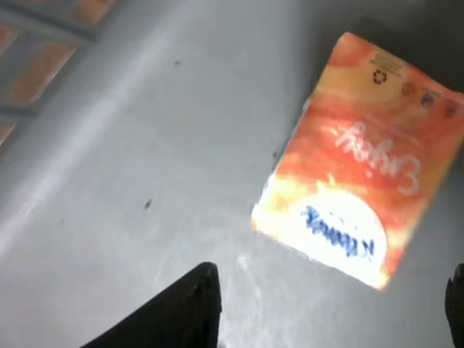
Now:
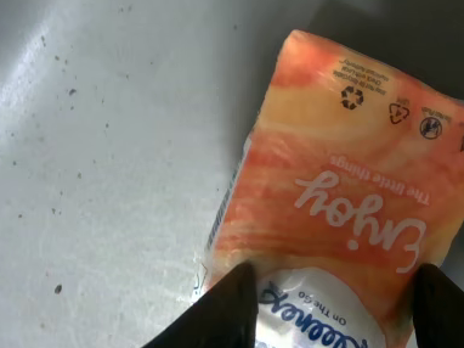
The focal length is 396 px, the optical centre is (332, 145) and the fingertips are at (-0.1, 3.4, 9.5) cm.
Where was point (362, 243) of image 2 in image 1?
[376, 172]
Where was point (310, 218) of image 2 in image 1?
[343, 154]
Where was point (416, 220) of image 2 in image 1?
[413, 158]
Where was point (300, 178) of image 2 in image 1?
[341, 125]
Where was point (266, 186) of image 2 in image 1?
[318, 130]
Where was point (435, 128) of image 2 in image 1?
[430, 100]
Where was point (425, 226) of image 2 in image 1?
[420, 163]
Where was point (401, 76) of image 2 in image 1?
[411, 67]
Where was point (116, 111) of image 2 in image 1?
[205, 79]
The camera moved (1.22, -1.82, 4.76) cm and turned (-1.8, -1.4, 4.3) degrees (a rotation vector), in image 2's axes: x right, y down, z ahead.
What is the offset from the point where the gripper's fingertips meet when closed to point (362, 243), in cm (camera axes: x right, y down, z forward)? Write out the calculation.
Same point in image 1: (376, 172)
Lens distortion: small
Without the rotation = (376, 172) rotated by (1.8, 1.4, -4.3) degrees = (387, 156)
Parallax in y = 156 - 243 = -87 px
Pixels from centre = 156 - 145 = 11 px
Depth = (focal length * move down - pixels from centre * move ahead) / parallax = (396 * (-1.82) - 11 * 4.76) / (-87) = (-720.72 - 52.36) / (-87) = -773.08 / (-87) = 8.9 cm
Right of the camera = (x - centre x) * depth / focal length = (362 - 332) * 8.9 / 396 = 0.7 cm
Down from the camera = (y - centre y) * depth / focal length = (243 - 145) * 8.9 / 396 = 2.2 cm
Offset = (right, down, depth) - fingertips = (0.7, 2.2, 8.9) - (-0.1, 3.4, 9.5) = (0.8, -1.2, -0.6) cm
Is that point where the fingertips would close? maybe
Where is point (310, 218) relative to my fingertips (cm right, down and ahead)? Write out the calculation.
Same point in image 1: (343, 154)
Lens distortion: small
Without the rotation = (343, 154) rotated by (1.8, 1.4, -4.3) degrees = (353, 140)
Parallax in y = 140 - 218 = -78 px
Pixels from centre = 140 - 145 = -5 px
Depth = (focal length * move down - pixels from centre * move ahead) / parallax = (396 * (-1.82) - (-5) * 4.76) / (-78) = (-720.72 - (-23.8)) / (-78) = -696.92 / (-78) = 8.9 cm
Right of the camera = (x - centre x) * depth / focal length = (310 - 332) * 8.9 / 396 = -0.5 cm
Down from the camera = (y - centre y) * depth / focal length = (218 - 145) * 8.9 / 396 = 1.6 cm
Offset = (right, down, depth) - fingertips = (-0.5, 1.6, 8.9) - (-0.1, 3.4, 9.5) = (-0.4, -1.8, -0.6) cm
Is that point where the fingertips would close? no
